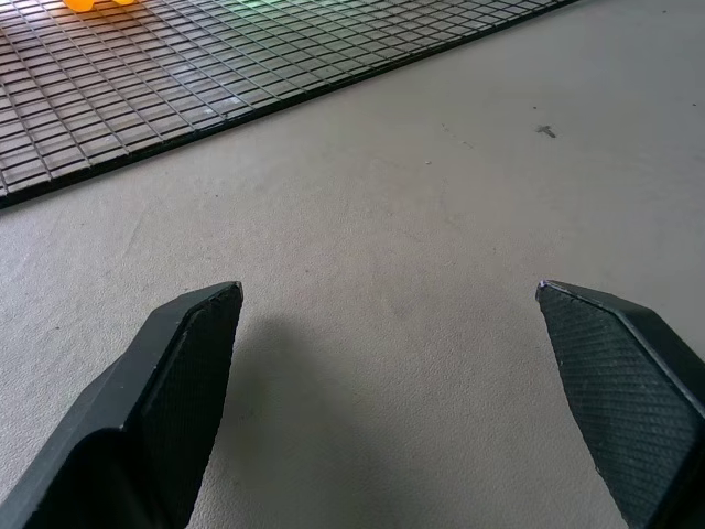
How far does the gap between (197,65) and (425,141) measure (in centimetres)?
11.3

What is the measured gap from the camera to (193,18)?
9.31 inches

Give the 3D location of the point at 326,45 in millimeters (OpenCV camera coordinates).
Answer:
(-14, -110, 214)

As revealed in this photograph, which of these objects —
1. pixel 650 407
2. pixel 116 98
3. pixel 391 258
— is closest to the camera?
pixel 650 407

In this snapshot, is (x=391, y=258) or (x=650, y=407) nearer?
(x=650, y=407)

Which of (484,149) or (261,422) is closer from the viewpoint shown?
(261,422)

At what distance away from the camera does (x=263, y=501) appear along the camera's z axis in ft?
0.27

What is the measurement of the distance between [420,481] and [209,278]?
0.07 m

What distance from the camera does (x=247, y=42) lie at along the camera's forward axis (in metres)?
0.21

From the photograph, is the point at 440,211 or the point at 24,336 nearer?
the point at 24,336

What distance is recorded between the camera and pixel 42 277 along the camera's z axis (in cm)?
11.8

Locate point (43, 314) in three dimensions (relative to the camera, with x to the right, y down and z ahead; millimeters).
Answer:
(-76, 11, 106)

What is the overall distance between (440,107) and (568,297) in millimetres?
119

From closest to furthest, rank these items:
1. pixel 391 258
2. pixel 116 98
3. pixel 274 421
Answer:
1. pixel 274 421
2. pixel 391 258
3. pixel 116 98

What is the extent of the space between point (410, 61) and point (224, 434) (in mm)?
187

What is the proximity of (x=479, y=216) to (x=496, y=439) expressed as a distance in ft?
0.23

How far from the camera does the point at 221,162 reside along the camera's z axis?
0.15 meters

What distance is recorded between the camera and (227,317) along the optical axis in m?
0.09

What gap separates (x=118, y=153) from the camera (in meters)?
0.15

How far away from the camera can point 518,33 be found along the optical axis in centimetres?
23.9

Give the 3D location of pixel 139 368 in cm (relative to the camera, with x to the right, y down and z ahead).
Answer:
(-3.2, 1.5, 6.4)

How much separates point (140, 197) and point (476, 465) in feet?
0.41

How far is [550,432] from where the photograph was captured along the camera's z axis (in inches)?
3.71
